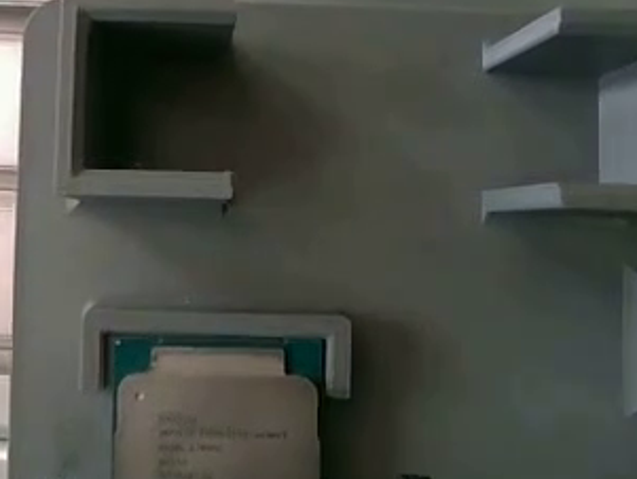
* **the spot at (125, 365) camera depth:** 17.9 cm.
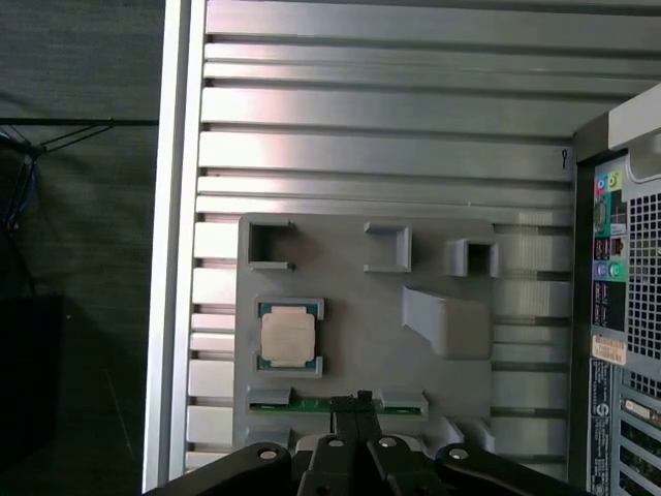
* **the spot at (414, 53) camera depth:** 36.2 cm.
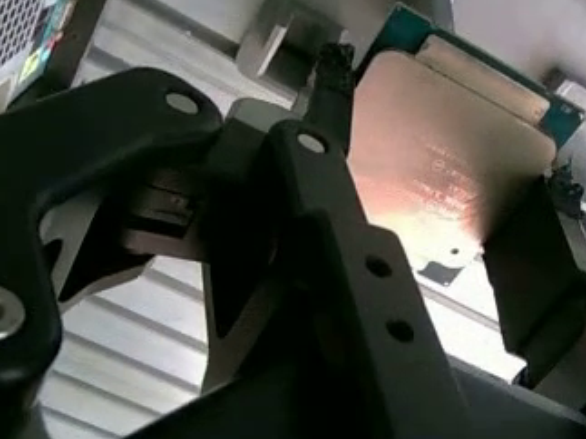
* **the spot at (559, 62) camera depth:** 34.5 cm.
